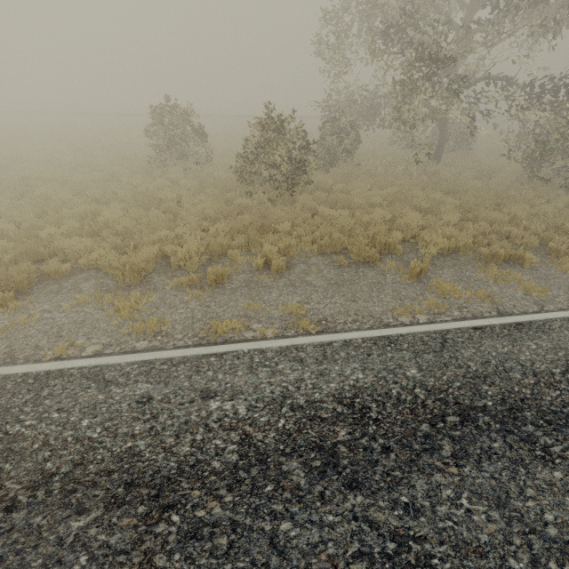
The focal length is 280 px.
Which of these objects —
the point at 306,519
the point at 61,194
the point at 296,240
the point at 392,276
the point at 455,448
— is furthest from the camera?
the point at 61,194

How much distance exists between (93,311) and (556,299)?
956 centimetres

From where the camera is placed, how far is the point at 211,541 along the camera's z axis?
2553mm

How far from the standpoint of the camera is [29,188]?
1062cm

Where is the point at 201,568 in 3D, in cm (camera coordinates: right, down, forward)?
(-70, 240, 241)

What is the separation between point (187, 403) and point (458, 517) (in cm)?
318

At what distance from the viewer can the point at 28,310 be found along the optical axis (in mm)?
5512

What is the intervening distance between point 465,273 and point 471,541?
5.78 metres

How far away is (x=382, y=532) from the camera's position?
2.62 meters

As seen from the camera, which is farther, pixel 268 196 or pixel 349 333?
pixel 268 196

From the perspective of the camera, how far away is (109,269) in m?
6.45

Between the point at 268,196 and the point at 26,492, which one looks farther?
the point at 268,196

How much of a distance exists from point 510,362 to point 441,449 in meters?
2.16

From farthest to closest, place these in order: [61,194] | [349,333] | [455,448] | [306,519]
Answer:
[61,194] > [349,333] > [455,448] > [306,519]

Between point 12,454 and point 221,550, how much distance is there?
259 centimetres

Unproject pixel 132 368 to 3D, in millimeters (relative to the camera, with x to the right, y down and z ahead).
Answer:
(-2261, 1246, 4219)

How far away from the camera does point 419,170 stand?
546 inches

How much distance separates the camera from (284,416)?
3584mm

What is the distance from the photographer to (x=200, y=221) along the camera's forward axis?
28.7ft

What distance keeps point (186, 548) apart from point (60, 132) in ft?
99.8

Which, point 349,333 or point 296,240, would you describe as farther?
point 296,240

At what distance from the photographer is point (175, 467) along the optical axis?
121 inches
